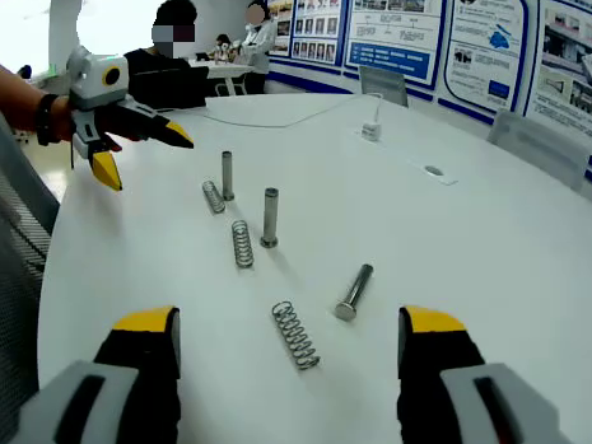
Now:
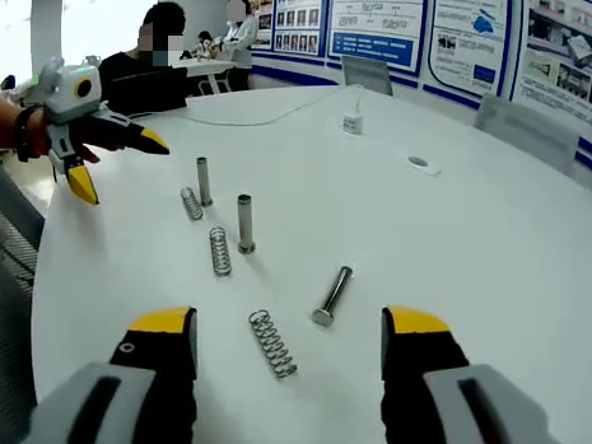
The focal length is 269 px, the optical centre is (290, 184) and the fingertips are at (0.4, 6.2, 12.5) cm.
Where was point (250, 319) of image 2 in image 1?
[273, 311]
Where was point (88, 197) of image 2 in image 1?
[111, 183]
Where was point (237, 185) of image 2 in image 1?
[258, 182]
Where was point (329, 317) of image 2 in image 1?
[352, 311]
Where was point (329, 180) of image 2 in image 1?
[348, 182]
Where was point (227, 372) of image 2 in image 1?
[247, 362]
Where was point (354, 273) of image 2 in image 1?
[374, 270]
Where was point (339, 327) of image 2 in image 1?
[360, 322]
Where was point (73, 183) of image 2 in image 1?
[96, 168]
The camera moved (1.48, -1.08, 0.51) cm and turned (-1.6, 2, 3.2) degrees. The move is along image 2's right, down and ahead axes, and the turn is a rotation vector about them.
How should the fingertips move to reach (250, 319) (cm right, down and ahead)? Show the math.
In image 1: (273, 311)
Lens distortion: too large to triangulate
Depth by eye ≈ 18.0 cm
Right of the camera ≈ -3.0 cm
Down from the camera ≈ 10.0 cm
Offset = (right, down, depth) − fingertips = (-3.0, 10.0, 18.0) − (0.4, 6.2, 12.5) = (-3.4, 3.8, 5.5) cm
Would closing now pinch that exact spot? no
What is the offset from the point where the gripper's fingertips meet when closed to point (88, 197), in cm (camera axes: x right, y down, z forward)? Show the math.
In image 1: (111, 183)
Lens distortion: too large to triangulate
Depth by eye ≈ 20.4 cm
Right of the camera ≈ -19.3 cm
Down from the camera ≈ 1.2 cm
Offset = (right, down, depth) − fingertips = (-19.3, 1.2, 20.4) − (0.4, 6.2, 12.5) = (-19.7, -5.0, 7.9) cm
Would closing now pinch that exact spot? no
